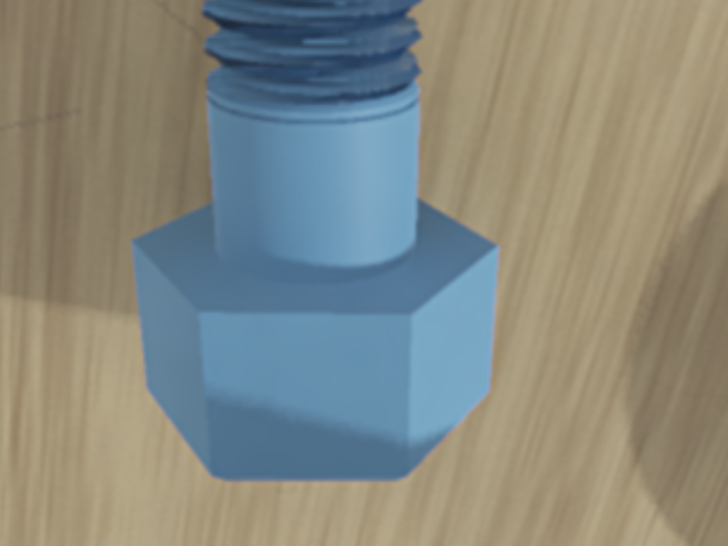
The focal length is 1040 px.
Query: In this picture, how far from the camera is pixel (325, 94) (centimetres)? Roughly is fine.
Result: about 9 cm
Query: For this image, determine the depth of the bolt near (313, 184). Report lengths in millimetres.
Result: about 91 mm
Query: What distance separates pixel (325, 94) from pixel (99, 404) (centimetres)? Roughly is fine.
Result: about 6 cm
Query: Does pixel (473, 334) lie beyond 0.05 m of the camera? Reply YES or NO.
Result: YES
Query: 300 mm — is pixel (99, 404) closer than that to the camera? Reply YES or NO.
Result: YES
